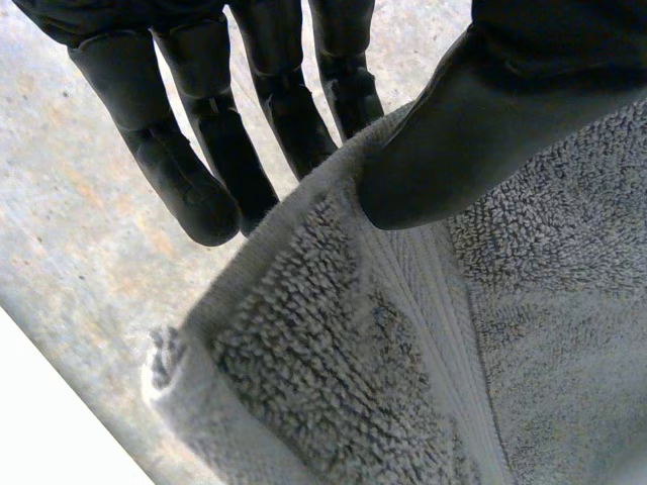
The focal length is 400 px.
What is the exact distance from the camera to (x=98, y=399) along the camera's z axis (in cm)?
67.4

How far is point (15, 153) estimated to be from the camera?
0.670 m

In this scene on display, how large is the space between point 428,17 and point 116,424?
999 mm

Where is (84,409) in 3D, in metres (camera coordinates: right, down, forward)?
(-0.403, 0.275, 0.660)

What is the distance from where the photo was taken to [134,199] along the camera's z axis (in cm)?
70.3

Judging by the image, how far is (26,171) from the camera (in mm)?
672

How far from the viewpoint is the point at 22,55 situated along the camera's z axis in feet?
2.234

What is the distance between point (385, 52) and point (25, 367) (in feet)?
2.878

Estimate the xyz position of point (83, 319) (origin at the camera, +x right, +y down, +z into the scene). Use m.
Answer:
(-0.414, 0.127, 0.677)

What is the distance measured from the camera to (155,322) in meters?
0.699

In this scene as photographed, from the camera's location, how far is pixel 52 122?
683 mm

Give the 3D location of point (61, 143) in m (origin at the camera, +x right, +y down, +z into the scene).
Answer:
(-0.458, -0.178, 0.685)

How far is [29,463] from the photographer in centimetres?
57.7

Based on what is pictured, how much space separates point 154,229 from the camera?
0.708 m

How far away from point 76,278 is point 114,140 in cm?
25.0

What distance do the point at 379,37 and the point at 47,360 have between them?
34.15 inches

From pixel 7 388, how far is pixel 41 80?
1.695 ft

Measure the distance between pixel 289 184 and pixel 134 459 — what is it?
559 millimetres
